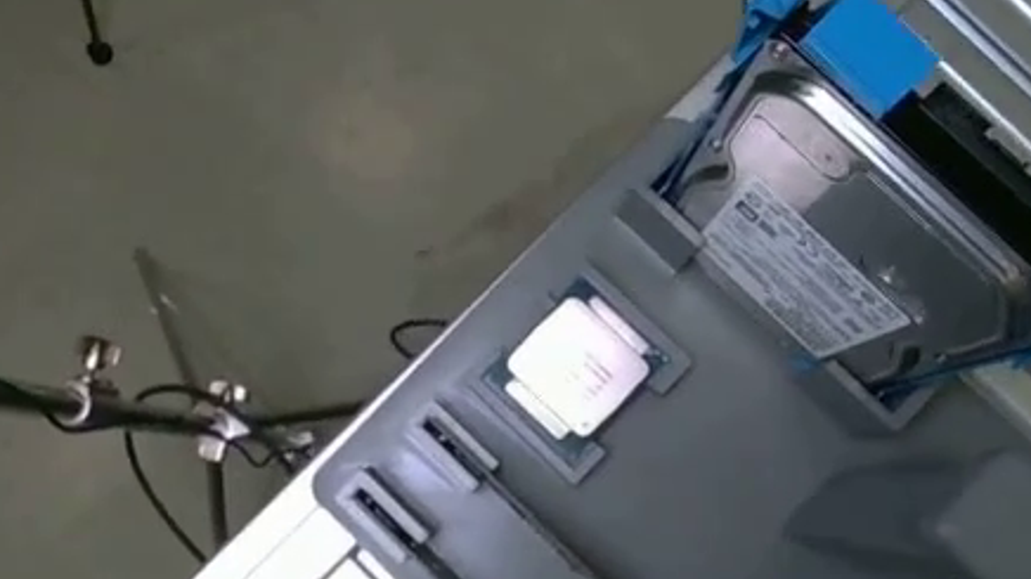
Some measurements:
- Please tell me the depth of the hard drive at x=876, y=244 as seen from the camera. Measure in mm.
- 245mm
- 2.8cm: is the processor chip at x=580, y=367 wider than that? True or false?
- true
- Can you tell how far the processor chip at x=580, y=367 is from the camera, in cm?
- 34.8cm
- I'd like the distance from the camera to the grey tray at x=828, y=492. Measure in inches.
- 13.5in
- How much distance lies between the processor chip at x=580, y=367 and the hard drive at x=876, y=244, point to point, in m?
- 0.125m
